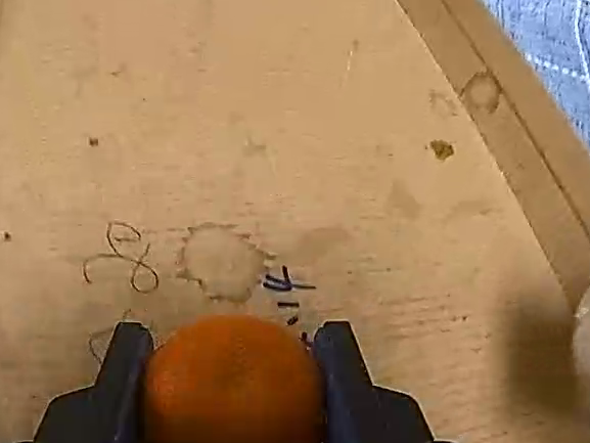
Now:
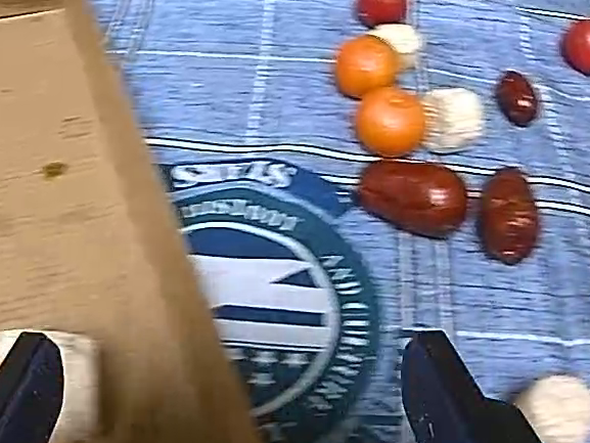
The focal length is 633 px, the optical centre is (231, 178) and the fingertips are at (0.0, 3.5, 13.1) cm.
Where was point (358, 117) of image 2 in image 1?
out of view
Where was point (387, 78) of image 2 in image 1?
out of view
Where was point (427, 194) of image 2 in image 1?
out of view
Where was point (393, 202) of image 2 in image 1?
out of view
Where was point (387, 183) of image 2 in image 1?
out of view
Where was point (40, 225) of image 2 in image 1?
[445, 211]
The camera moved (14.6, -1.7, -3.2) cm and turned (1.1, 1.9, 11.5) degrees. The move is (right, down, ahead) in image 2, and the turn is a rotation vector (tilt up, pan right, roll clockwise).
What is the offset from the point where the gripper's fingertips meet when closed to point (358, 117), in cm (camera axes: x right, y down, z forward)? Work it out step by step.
Match in image 1: out of view, so can't triangulate
Depth ≈ 27.5 cm
Right of the camera = (x - centre x) * depth / focal length = (358 - 231) * 27.5 / 633 = 5.5 cm
Down from the camera = (y - centre y) * depth / focal length = (117 - 178) * 27.5 / 633 = -2.7 cm
From the fingertips = (right, down, depth) - fingertips = (5.5, -2.7, 27.5) - (0.0, 3.5, 13.1) = (5.5, -6.2, 14.4) cm
Between the fingers? no
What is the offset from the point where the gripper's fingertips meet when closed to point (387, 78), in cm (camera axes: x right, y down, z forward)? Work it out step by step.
Match in image 1: out of view, so can't triangulate
Depth ≈ 29.2 cm
Right of the camera ≈ 7.4 cm
Down from the camera ≈ -4.8 cm
From the fingertips = (right, down, depth) - fingertips = (7.4, -4.8, 29.2) - (0.0, 3.5, 13.1) = (7.4, -8.3, 16.1) cm
Between the fingers? no
